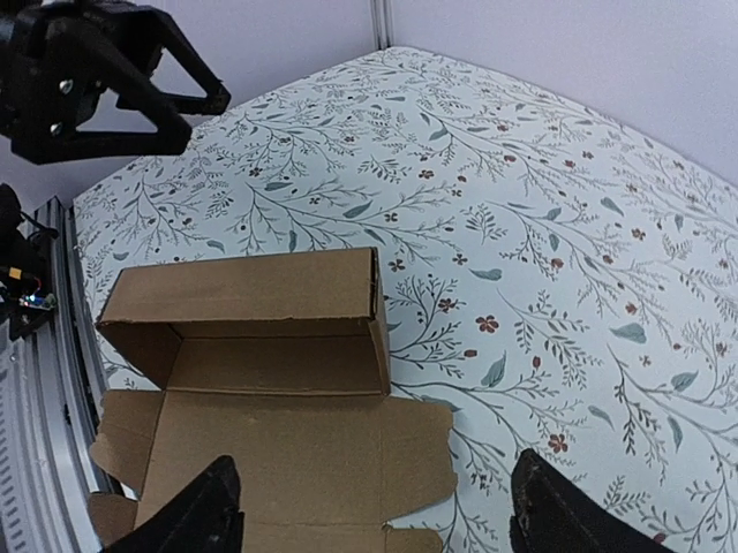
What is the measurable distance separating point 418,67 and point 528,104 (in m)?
0.23

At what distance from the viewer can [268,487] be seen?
0.22 metres

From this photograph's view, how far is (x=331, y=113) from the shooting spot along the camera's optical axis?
21.39 inches

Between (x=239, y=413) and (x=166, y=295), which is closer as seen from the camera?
(x=166, y=295)

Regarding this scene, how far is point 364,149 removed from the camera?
18.40 inches

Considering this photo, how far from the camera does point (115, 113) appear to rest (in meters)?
0.52

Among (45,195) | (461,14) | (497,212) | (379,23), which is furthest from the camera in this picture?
(379,23)

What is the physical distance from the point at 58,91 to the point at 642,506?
0.39 m

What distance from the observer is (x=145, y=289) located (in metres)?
0.22

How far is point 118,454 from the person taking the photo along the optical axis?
222mm

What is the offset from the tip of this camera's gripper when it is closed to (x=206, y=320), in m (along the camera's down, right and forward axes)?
(-0.027, -0.090, 0.108)

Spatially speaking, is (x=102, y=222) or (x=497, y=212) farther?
(x=102, y=222)

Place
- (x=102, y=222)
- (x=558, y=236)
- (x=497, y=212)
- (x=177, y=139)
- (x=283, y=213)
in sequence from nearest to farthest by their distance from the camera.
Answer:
(x=177, y=139), (x=558, y=236), (x=497, y=212), (x=283, y=213), (x=102, y=222)

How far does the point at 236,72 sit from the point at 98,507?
680mm

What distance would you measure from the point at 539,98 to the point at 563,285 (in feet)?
1.24

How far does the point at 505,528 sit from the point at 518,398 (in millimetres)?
89

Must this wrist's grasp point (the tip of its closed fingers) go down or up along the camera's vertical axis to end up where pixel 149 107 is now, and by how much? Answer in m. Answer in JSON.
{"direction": "up", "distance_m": 0.123}

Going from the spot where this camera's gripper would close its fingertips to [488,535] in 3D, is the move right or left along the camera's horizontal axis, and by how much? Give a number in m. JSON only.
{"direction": "right", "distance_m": 0.069}

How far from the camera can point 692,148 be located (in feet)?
1.33

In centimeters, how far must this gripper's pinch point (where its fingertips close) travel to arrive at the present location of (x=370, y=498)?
14.8

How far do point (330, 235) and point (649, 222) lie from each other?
334 mm

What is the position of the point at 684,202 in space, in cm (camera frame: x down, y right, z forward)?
(-8.5, 37.0, 35.6)

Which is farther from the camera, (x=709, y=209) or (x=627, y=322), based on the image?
(x=709, y=209)

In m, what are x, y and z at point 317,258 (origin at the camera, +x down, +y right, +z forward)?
(-0.009, -0.030, 0.224)

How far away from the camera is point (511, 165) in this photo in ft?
1.37

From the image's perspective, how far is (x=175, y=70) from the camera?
0.54 meters

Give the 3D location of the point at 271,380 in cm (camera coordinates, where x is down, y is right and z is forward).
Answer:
(7.8, -7.2, 27.5)
